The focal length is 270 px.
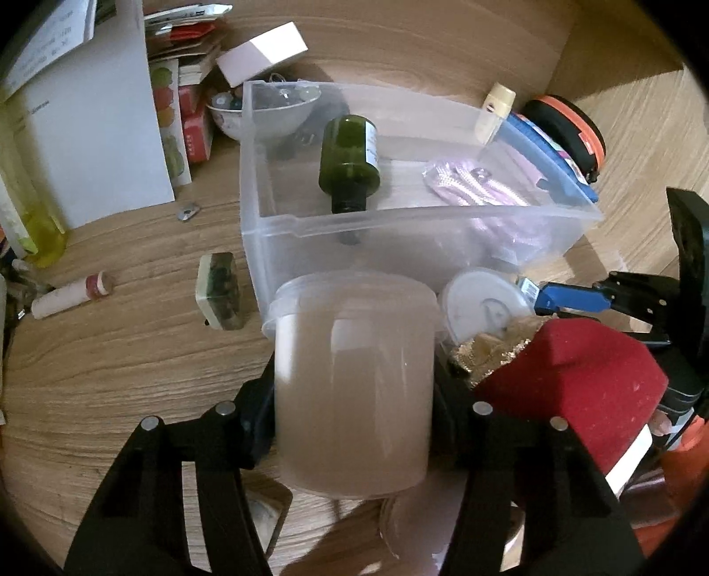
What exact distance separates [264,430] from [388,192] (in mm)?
192

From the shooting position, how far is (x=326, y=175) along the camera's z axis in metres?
0.159

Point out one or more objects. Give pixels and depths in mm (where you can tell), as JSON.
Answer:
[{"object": "pink coiled cord", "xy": [474, 186]}, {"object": "green block", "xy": [220, 290], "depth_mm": 109}, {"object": "translucent plastic tub", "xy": [352, 381], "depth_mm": 66}, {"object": "red cloth", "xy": [572, 386], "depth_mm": 70}, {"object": "green bottle", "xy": [350, 157], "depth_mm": 153}, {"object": "lip balm tube", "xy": [71, 294]}]

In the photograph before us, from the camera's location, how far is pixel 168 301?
0.128 metres

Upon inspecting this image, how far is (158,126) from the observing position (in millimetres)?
121

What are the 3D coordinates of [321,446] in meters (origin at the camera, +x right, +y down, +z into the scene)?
(-0.009, 0.042, 0.062)

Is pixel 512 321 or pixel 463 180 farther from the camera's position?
pixel 463 180

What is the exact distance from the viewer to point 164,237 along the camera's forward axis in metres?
0.151

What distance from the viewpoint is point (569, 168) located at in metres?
0.243

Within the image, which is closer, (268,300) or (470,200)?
(268,300)

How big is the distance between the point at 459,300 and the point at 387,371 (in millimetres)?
75

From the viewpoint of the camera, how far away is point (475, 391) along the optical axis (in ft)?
0.315

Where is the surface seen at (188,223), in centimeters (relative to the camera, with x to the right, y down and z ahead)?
(-11.5, -4.4, 16.0)

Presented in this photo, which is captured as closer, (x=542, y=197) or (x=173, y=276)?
(x=173, y=276)

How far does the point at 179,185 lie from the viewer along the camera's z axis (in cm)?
18.0

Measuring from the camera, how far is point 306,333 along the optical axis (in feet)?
0.237

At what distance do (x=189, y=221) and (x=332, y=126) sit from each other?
0.393ft

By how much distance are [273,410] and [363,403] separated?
0.036 metres
